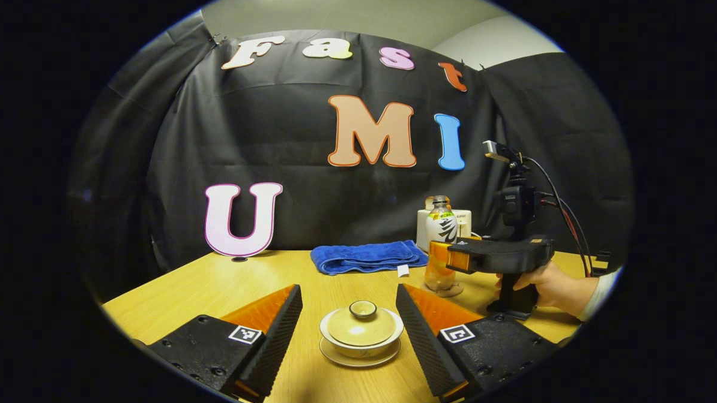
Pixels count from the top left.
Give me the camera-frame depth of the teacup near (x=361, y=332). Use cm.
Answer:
About 12.2 centimeters.
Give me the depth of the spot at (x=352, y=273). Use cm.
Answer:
About 44.1 centimeters.
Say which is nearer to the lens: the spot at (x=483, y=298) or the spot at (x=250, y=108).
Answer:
The spot at (x=483, y=298).
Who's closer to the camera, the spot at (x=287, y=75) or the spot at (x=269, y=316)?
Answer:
The spot at (x=269, y=316).
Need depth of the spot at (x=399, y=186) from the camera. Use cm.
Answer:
About 72.7 centimeters.
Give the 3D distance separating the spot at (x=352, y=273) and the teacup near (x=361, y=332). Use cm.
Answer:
About 32.8 centimeters.
